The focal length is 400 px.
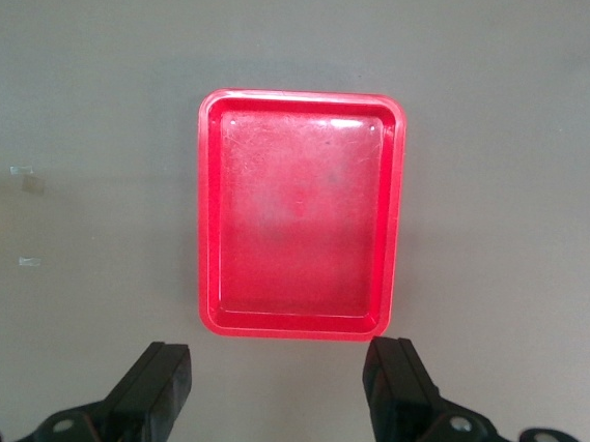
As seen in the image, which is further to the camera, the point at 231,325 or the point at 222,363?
the point at 222,363

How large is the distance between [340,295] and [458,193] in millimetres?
219

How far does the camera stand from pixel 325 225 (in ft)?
1.834

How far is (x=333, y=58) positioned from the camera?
1.717ft

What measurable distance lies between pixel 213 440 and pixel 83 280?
0.315 m

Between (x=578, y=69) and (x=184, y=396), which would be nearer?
(x=184, y=396)

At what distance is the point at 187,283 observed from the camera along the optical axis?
58.2cm

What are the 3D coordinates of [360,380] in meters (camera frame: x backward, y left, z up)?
(-0.606, -0.099, -0.243)

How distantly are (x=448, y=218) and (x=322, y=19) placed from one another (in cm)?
31.6

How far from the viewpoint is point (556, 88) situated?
20.41 inches

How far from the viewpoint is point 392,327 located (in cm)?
58.2

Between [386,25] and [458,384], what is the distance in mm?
524

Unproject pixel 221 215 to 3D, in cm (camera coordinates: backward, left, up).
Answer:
(-56.0, 10.2, 0.7)

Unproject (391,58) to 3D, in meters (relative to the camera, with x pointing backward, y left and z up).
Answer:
(-0.521, -0.126, 0.214)

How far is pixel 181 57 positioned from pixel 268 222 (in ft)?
0.808

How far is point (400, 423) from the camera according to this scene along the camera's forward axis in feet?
0.467

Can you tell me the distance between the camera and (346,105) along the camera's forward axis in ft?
1.688

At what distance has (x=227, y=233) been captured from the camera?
0.564m

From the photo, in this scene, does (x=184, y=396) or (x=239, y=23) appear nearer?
(x=184, y=396)

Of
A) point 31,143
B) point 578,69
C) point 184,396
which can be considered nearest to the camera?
point 184,396

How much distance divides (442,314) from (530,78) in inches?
13.56

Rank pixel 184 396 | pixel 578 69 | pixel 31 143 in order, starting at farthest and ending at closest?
pixel 31 143, pixel 578 69, pixel 184 396

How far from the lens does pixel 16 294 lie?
59.5 centimetres
